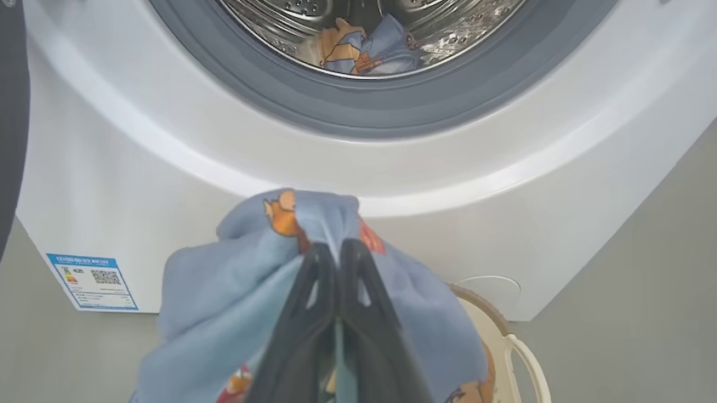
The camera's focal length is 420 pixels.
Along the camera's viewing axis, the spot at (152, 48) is 10.5 inches out.
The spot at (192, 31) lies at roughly 10.3 inches from the camera.
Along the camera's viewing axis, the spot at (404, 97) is 13.1 inches out.
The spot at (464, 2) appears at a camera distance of 21.9 inches.
